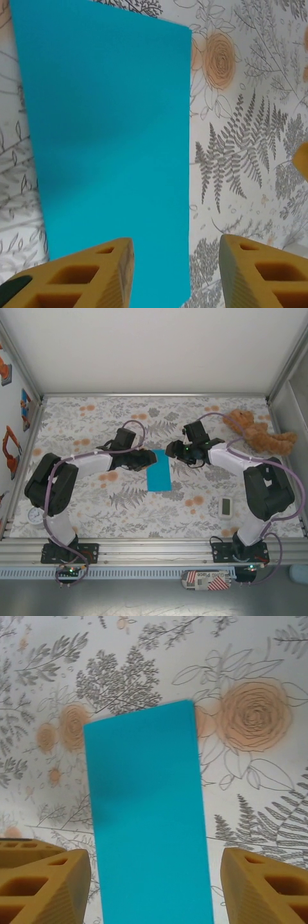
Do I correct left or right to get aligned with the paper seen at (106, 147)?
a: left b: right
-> a
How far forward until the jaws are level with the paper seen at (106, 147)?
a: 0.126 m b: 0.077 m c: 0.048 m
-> c
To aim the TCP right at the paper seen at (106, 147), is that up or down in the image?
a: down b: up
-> b
